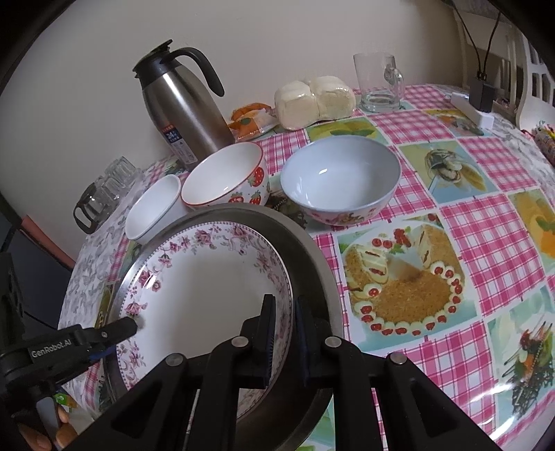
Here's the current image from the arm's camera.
<question>Which has the lower depth value, the round steel tray near (312, 250) or the steel thermos jug near (183, 103)?</question>
<answer>The round steel tray.</answer>
<question>Which has the lower depth value, the strawberry bowl near (225, 180) or the snack packet near (250, 119)?</question>
<answer>The strawberry bowl.</answer>
<question>Which has the lower depth value, the white square bowl near (152, 207) or the pale blue bowl near (340, 177)?</question>
<answer>The pale blue bowl.</answer>
<question>Which has the lower depth value, point (162, 90) or point (446, 232)?</question>
<answer>Point (446, 232).</answer>
